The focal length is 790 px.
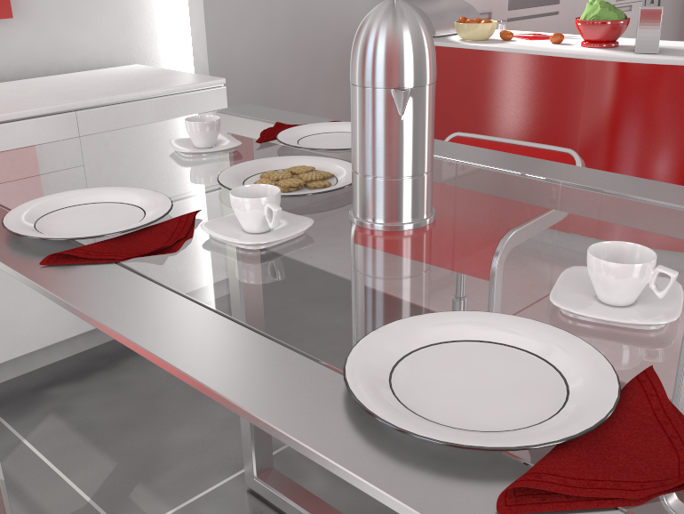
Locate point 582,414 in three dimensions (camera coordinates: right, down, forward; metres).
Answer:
(0.17, 0.11, 0.57)

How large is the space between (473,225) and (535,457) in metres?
0.48

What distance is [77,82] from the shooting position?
2886 mm

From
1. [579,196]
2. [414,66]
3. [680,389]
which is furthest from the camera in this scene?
[579,196]

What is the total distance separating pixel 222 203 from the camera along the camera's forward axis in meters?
1.10

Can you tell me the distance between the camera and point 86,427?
236 centimetres

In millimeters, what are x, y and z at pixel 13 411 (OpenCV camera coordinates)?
(-1029, 483, 2448)

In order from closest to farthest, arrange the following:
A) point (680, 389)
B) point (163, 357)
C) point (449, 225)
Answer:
point (680, 389) → point (163, 357) → point (449, 225)

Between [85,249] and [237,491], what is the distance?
51.5 inches

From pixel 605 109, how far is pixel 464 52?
2.45 ft

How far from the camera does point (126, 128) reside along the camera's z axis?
5.14 ft

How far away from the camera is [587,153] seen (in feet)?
11.1

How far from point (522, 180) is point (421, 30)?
0.35m

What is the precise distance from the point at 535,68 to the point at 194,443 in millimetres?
2208

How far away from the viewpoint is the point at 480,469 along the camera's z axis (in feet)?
1.75

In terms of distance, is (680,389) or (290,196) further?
(290,196)

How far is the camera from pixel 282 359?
68 centimetres

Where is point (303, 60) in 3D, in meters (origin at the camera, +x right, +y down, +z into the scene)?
(-0.18, -0.93, 3.77)

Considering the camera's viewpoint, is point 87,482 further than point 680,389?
Yes

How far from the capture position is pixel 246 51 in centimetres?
352

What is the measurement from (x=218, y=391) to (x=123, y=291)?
0.24 metres

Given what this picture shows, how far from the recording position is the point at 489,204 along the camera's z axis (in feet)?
3.52

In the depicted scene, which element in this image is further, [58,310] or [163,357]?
[58,310]
